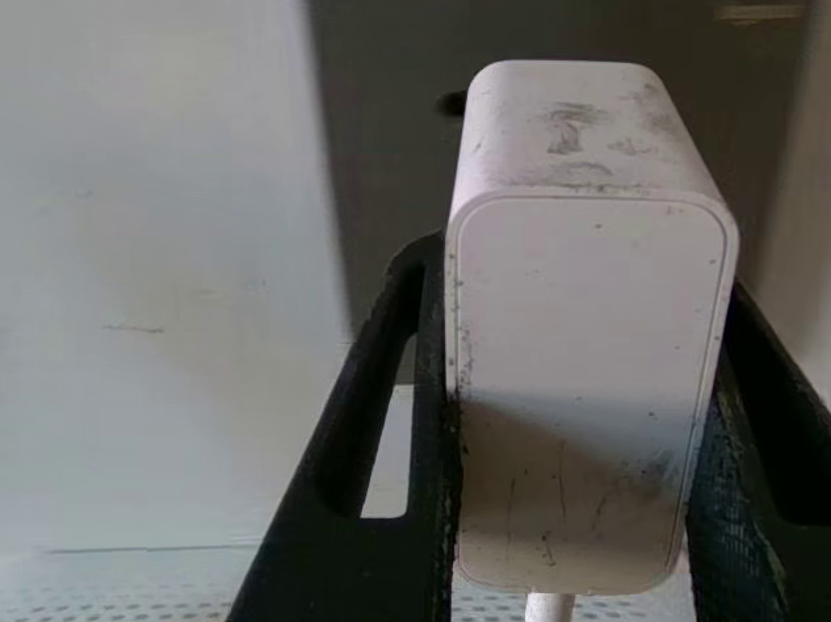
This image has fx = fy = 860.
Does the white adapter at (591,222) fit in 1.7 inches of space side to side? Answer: yes
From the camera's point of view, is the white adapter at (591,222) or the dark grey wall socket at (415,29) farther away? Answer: the dark grey wall socket
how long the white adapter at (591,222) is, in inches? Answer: about 2.8 inches
